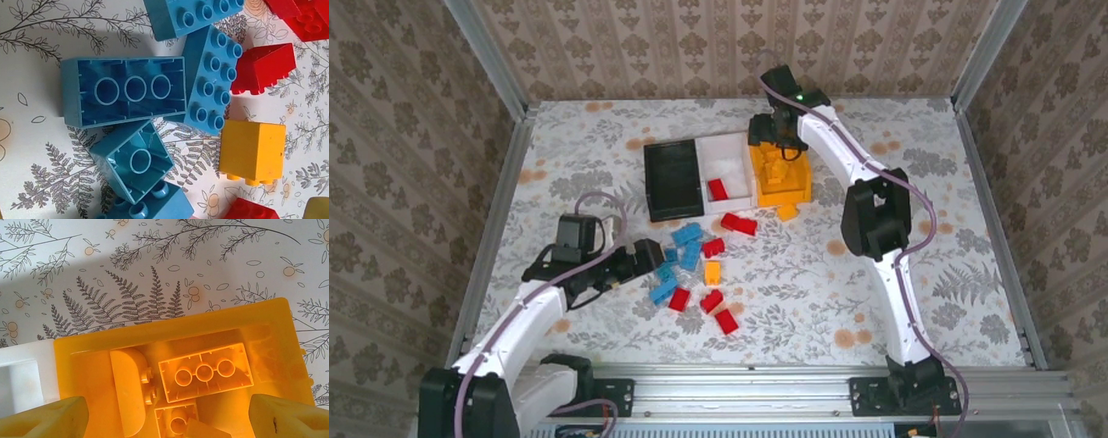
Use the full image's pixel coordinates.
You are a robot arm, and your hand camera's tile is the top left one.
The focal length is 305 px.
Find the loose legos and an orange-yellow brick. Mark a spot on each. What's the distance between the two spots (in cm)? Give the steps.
Loose legos: pixel (128, 117), depth ≈ 15.1 cm
Orange-yellow brick: pixel (252, 152), depth ≈ 20.1 cm
Difference in the image plane ≈ 8.3 cm
Depth difference = 20.1 - 15.1 = 5.0 cm
Straight-line distance = √(difference in the image plane² + depth difference²) = √(8.3² + 5.0²) = 9.7 cm
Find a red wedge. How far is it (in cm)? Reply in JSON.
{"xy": [267, 66], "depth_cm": 20.2}
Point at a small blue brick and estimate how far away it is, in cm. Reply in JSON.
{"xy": [136, 160], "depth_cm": 16.0}
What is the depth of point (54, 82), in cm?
15.0
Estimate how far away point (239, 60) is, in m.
0.205
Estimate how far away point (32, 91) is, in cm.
14.4
